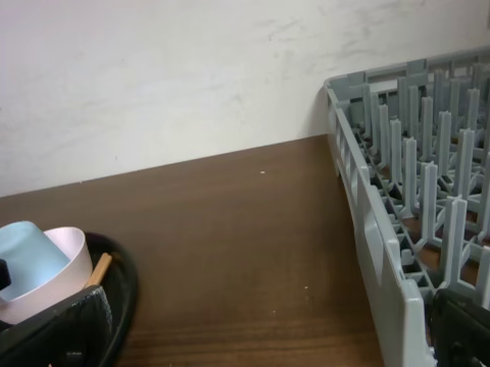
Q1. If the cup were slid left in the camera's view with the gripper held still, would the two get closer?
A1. no

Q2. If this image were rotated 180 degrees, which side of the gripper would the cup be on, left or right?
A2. right

